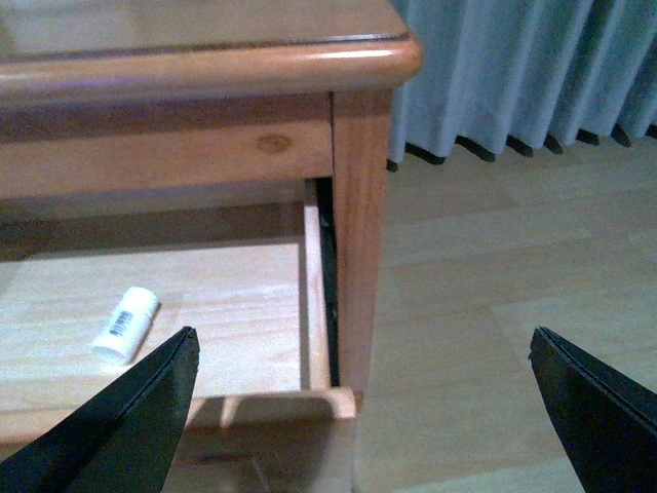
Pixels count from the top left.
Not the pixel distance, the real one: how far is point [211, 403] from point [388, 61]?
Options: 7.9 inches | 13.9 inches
7.9 inches
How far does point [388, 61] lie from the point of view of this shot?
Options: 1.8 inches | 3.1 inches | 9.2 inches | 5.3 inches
9.2 inches
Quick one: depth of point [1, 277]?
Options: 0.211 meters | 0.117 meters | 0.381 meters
0.381 meters
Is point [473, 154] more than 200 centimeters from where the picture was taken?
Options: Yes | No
No
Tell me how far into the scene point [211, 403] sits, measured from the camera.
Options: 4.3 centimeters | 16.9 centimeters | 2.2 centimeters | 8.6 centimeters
16.9 centimeters
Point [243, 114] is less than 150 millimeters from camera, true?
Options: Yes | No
No
